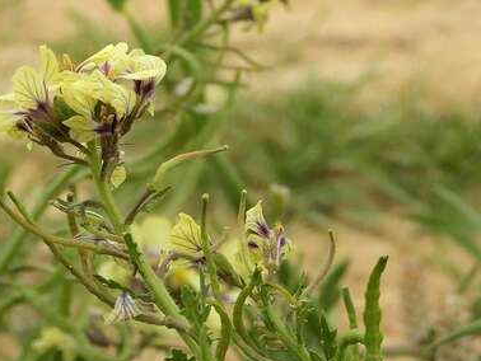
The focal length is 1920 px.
What gripper opening do I need for the yellow petal at [110, 59]? -> 0.6 cm
How far away from the viewer does the yellow petal at [110, 59] sit? -> 38.6 cm
What's the straight distance from the yellow petal at [110, 59] over to the pale yellow bloom at [22, 97]? -> 2.0 cm
